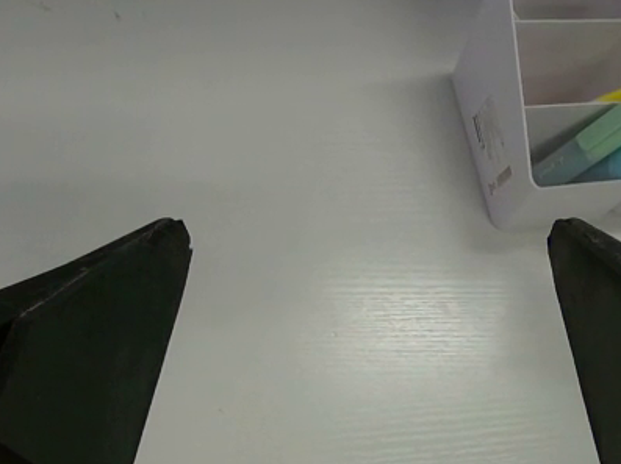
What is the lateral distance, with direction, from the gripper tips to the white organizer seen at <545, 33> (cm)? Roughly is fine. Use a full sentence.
I need to move sideways to line up with the white organizer seen at <545, 33>, and the move is 11 centimetres right.
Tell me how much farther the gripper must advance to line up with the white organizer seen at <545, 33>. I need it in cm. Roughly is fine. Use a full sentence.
Looking down the gripper's axis, the fingertips are behind the white organizer seen at <545, 33> by 23 centimetres.
